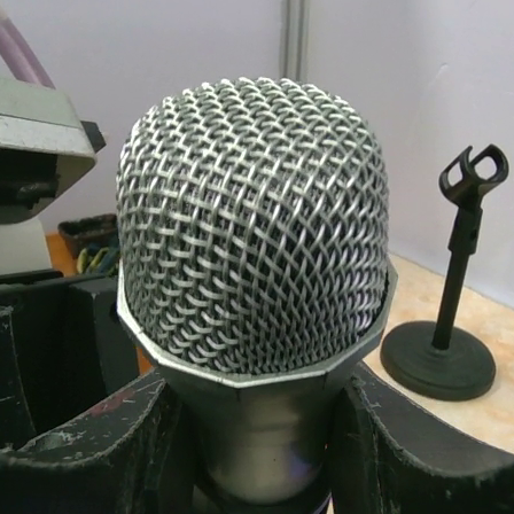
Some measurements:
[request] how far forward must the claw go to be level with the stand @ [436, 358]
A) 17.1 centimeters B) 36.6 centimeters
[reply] A)
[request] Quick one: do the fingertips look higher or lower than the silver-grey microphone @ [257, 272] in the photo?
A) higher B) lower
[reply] B)
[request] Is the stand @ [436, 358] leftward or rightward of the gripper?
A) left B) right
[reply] B)
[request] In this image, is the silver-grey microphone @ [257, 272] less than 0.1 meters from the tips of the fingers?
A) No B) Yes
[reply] B)
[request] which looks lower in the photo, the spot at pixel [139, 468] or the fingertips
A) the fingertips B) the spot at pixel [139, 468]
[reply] B)
